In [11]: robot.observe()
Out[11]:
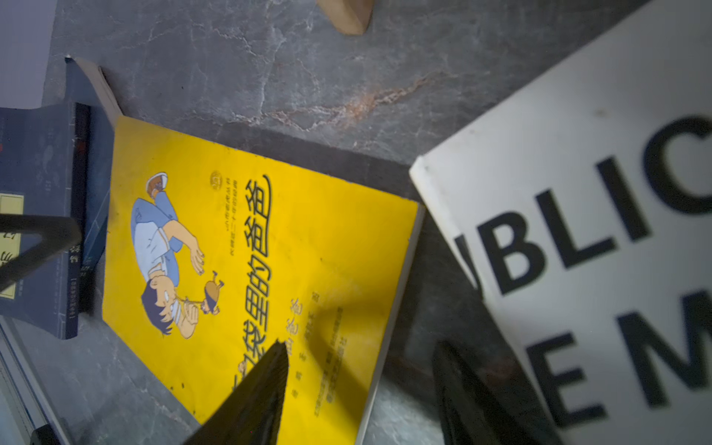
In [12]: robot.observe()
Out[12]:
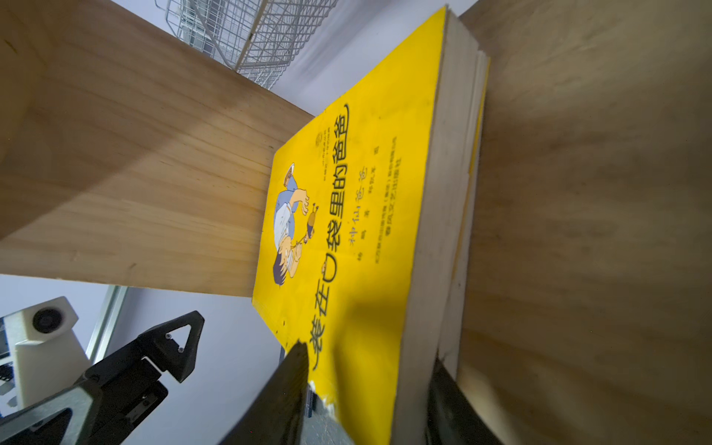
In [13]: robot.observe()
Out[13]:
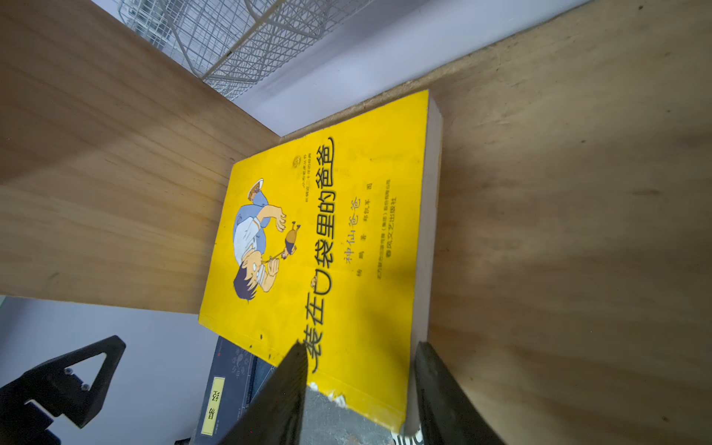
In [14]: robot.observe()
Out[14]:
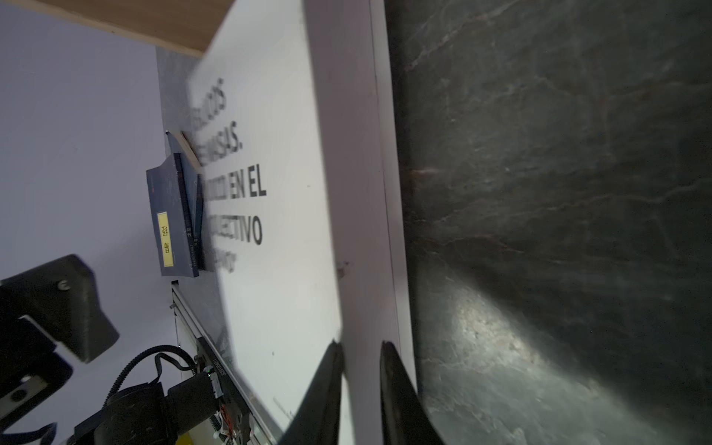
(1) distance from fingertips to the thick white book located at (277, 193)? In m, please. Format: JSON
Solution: {"answer_m": 0.073}
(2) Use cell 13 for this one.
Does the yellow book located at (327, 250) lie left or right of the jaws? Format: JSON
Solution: {"answer": "left"}
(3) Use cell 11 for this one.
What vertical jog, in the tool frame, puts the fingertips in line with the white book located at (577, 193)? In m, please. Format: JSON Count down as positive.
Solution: {"down_m": -0.069}
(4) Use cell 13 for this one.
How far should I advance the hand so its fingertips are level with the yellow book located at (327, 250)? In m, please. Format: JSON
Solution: {"answer_m": 0.049}
